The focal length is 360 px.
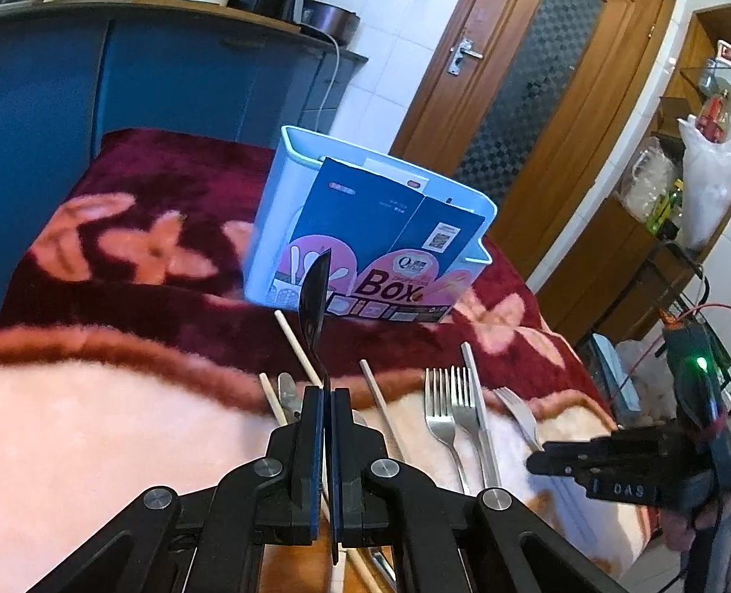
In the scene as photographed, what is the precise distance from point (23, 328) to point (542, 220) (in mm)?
1694

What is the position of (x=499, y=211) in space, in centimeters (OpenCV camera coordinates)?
(60.7, -38.0, 149.7)

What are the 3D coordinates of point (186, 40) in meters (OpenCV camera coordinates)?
(-0.309, -0.473, 0.463)

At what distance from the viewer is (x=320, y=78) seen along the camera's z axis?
3.561 feet

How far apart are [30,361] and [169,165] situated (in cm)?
28.0

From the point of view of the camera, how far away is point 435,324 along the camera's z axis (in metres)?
0.317

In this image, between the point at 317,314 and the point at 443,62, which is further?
the point at 443,62

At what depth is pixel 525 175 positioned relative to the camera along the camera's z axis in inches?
54.40

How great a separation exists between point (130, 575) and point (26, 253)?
28.4cm

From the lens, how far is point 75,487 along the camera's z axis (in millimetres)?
104

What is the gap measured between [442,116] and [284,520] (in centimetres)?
154.7

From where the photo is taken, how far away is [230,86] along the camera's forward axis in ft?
2.229

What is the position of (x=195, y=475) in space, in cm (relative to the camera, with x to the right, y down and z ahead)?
(-8.0, 8.6, 14.1)

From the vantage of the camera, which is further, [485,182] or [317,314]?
[485,182]

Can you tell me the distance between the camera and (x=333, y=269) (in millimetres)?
234

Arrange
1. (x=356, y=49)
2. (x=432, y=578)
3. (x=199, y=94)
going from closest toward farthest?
(x=432, y=578), (x=199, y=94), (x=356, y=49)

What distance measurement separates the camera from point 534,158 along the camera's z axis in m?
1.331

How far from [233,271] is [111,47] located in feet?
1.462

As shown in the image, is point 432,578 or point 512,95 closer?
point 432,578

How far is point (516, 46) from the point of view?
1092mm

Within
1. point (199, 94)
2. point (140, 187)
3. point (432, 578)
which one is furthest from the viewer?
point (199, 94)

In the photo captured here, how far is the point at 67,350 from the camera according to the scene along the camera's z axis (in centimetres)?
14.9

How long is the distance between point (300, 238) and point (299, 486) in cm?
16.7
